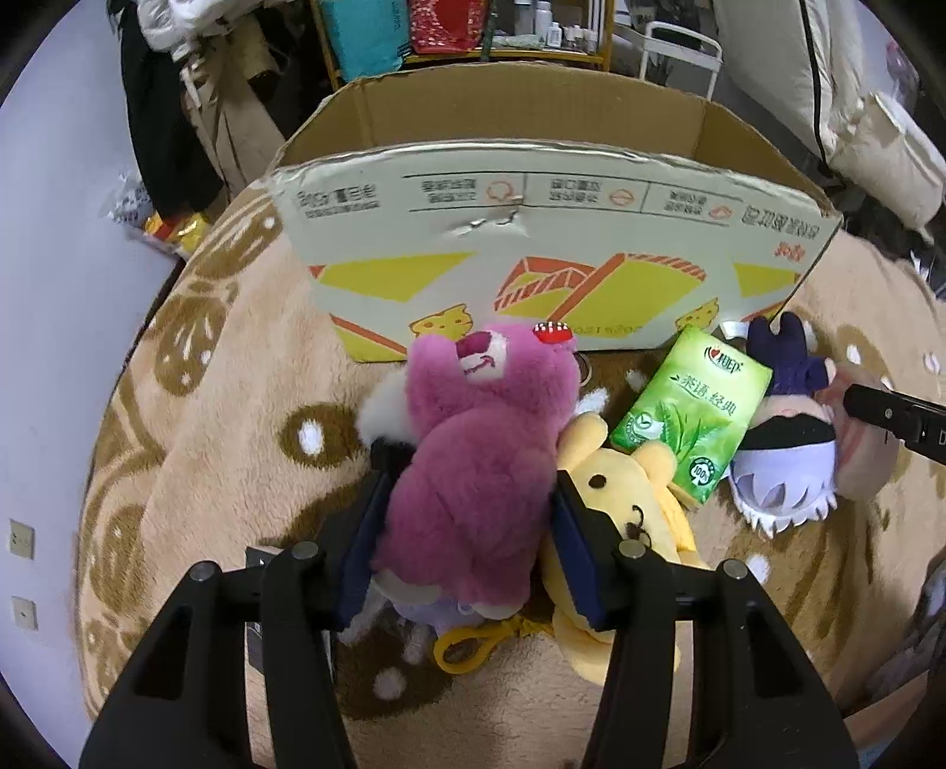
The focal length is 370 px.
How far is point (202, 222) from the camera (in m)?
0.69
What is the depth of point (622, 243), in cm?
11.9
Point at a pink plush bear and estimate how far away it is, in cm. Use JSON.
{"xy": [491, 401], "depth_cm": 11.9}
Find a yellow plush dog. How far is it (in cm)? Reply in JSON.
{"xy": [625, 487], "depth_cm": 12.2}
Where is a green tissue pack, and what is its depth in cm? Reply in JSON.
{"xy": [701, 398], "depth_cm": 13.7}
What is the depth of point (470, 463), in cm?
9.6
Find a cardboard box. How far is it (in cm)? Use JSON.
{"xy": [632, 215], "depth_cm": 10.7}
